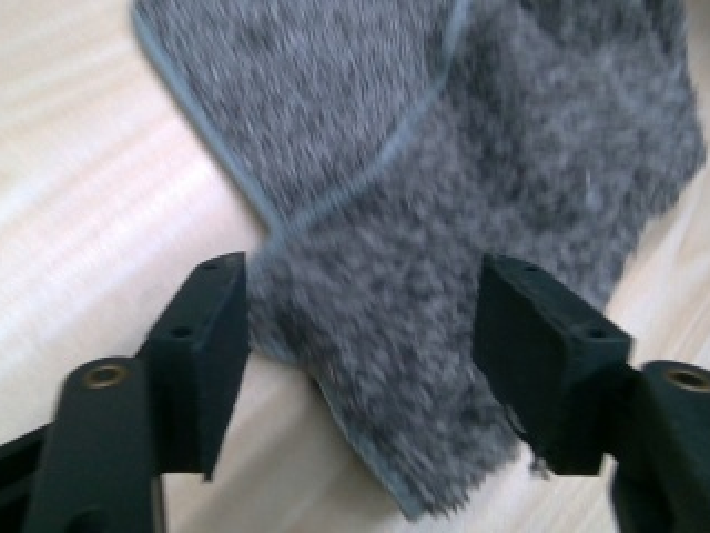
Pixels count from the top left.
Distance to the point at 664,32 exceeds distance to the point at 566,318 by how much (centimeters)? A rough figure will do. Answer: 15 cm.
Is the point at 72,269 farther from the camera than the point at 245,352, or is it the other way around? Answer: The point at 72,269.
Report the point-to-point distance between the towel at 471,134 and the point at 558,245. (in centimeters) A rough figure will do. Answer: 5 cm.
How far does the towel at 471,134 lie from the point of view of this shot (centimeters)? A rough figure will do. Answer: 19 cm.
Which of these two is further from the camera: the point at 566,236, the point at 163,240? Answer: The point at 566,236.
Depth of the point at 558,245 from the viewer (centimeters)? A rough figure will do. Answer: 17 cm.
